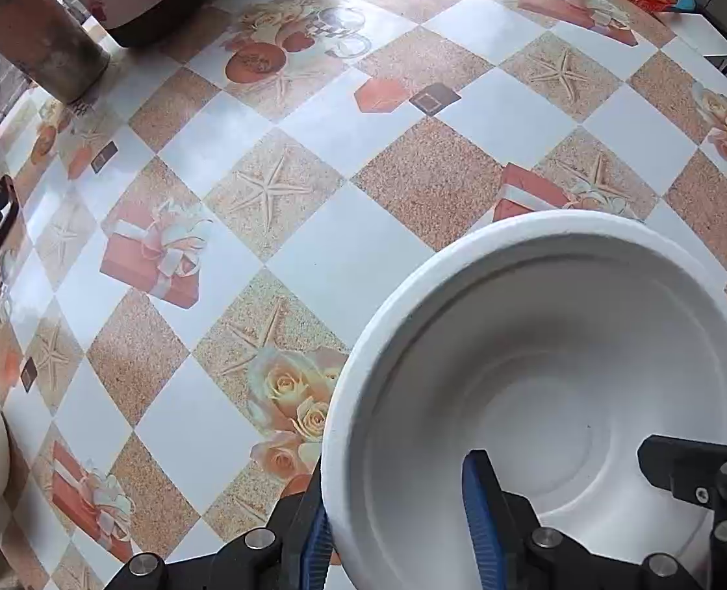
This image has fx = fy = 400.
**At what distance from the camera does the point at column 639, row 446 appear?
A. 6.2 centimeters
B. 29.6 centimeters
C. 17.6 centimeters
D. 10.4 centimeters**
D.

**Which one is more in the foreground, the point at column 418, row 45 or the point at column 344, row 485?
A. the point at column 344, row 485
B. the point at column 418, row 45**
A.

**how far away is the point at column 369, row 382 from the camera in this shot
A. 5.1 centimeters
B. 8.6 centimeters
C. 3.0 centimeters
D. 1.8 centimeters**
B.

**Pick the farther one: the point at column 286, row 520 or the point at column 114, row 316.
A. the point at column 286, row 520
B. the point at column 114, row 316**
B.

